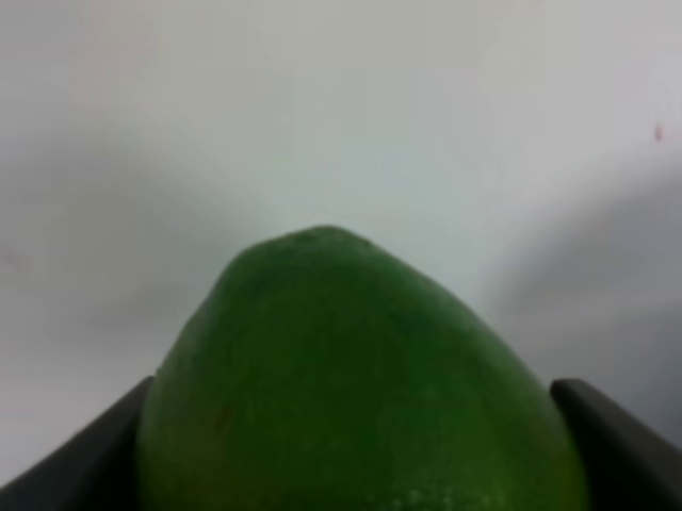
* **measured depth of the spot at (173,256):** 21.5 centimeters.
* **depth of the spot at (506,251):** 22.6 centimeters.
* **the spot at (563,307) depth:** 22.8 centimeters.
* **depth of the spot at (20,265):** 21.1 centimeters.
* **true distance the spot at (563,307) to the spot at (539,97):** 7.4 centimeters.
